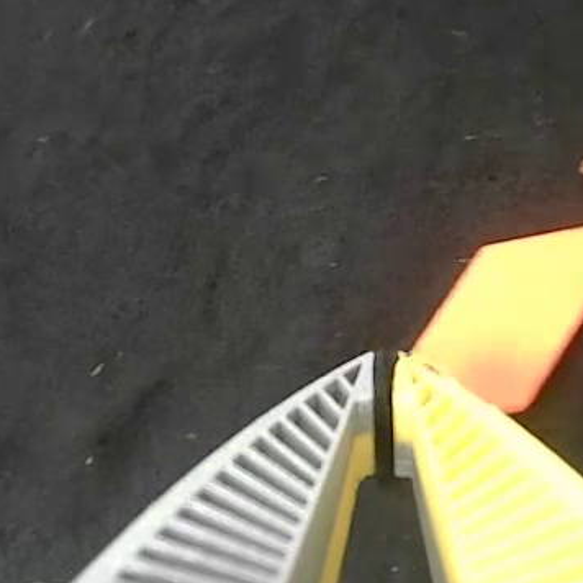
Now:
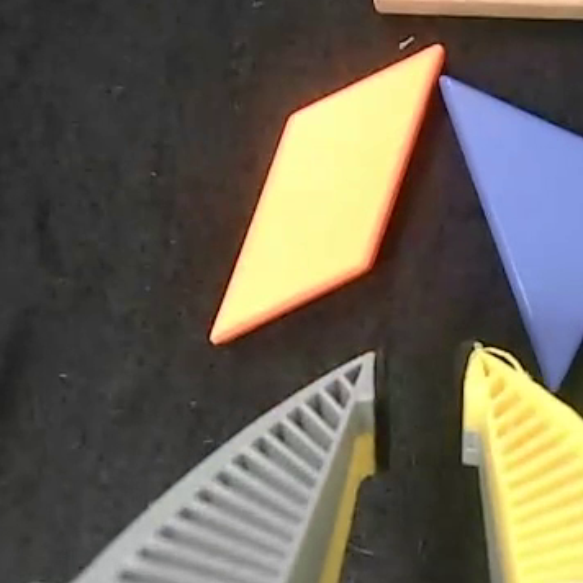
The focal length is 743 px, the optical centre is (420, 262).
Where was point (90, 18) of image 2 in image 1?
[312, 112]
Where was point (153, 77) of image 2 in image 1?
[355, 178]
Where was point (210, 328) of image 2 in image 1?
hidden
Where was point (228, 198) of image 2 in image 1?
[396, 306]
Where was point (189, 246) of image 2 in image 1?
[347, 341]
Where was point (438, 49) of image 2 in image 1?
out of view
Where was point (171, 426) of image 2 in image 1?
hidden
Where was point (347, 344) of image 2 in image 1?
hidden
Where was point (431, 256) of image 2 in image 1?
out of view
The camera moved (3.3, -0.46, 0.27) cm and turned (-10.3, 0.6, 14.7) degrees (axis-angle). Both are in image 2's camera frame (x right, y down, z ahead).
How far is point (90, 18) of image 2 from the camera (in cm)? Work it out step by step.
Same point in image 1: (312, 112)
Lens distortion: small
Corrected for the turn = (312, 112) rotated by (10.3, -0.6, -14.7) degrees = (244, 3)
Disparity in x = 244 - 90 = 154 px
Pixels from centre = 244 - 420 = -176 px
Depth = (focal length * move right - pixels from centre * move ahead) / disparity = (743 * 3.3 - (-176) * 0.27) / 154 = (2451.9 - (-47.52)) / 154 = 2499.42 / 154 = 16.2 cm
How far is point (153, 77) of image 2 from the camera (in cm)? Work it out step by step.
Same point in image 1: (355, 178)
Lens distortion: small
Corrected for the turn = (355, 178) rotated by (10.3, -0.6, -14.7) degrees = (307, 61)
Disparity in x = 307 - 153 = 154 px
Pixels from centre = 307 - 420 = -113 px
Depth = (focal length * move right - pixels from centre * move ahead) / disparity = (743 * 3.3 - (-113) * 0.27) / 154 = (2451.9 - (-30.51)) / 154 = 2482.41 / 154 = 16.1 cm
